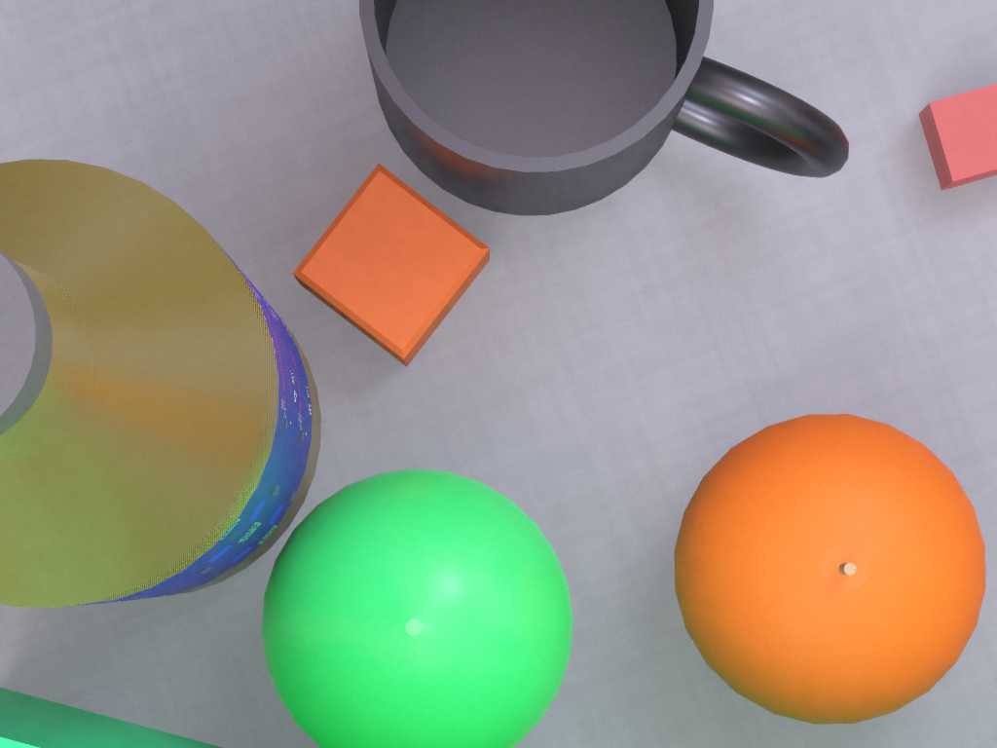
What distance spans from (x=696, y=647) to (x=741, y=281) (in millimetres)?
87

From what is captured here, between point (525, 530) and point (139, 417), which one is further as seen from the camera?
point (525, 530)

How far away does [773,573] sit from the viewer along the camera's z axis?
26.74 inches

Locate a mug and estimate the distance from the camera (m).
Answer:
[572, 97], 0.741 m

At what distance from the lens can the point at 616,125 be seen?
74.0 cm

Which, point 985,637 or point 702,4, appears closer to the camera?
point 702,4

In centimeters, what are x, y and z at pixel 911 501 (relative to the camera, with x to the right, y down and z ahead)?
(8.6, 2.6, 68.3)

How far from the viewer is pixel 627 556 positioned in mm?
739

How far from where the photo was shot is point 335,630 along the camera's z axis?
2.214ft

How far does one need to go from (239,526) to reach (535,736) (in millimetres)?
153

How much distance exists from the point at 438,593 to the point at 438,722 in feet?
0.089

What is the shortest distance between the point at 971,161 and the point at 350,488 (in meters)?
0.156

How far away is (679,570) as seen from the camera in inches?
27.64

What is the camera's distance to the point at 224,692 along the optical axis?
737 mm

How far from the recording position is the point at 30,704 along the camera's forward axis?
2.333 ft

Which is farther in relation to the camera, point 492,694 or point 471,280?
point 471,280

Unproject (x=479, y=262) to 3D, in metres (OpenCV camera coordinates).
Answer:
(-0.004, -0.024, 0.716)

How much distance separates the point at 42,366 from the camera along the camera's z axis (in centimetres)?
44.9
